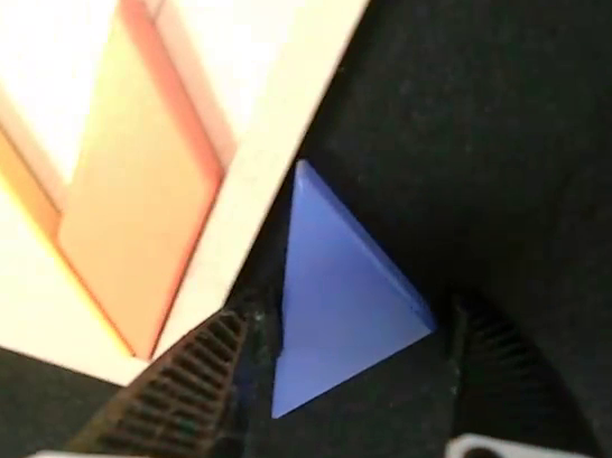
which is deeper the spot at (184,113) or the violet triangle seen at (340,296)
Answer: Checking the spot at (184,113) against the violet triangle seen at (340,296), the farther from the camera turns out to be the violet triangle seen at (340,296).
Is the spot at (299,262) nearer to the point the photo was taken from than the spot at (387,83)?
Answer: no
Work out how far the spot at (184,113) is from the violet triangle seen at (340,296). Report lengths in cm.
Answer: The vector from the spot at (184,113) to the violet triangle seen at (340,296) has a length of 5.2 centimeters.
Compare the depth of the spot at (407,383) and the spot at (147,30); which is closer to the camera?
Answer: Checking the spot at (407,383) against the spot at (147,30), the one with less depth is the spot at (147,30).
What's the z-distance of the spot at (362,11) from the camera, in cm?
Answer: In this image, the depth of the spot at (362,11) is roughly 8.6 centimeters.
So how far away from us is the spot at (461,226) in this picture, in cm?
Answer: The range from the camera to the spot at (461,226) is 10.4 centimeters.
